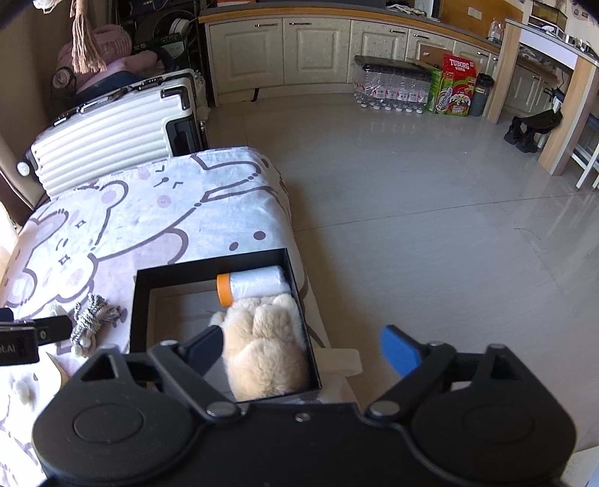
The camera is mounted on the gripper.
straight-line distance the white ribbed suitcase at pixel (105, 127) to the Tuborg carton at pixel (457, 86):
159.7 cm
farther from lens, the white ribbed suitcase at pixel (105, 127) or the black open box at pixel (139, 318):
The white ribbed suitcase
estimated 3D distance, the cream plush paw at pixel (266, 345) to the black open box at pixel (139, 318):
16.6 cm
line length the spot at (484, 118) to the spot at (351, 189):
134.3 cm
